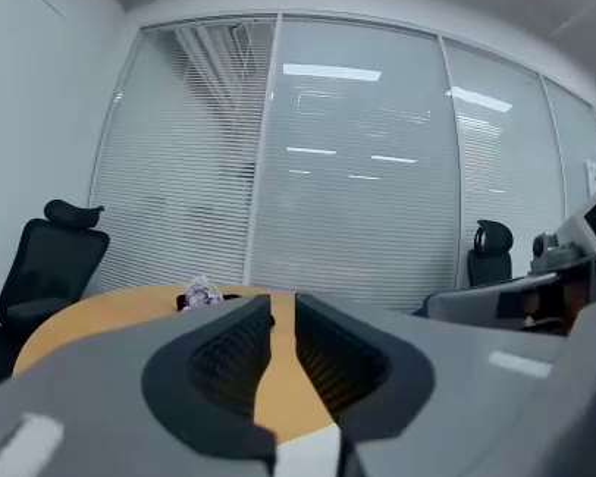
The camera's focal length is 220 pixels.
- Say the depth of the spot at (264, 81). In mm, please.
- 1027 millimetres.
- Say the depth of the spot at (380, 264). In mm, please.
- 1101 millimetres.
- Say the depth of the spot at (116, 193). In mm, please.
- 1060 millimetres.
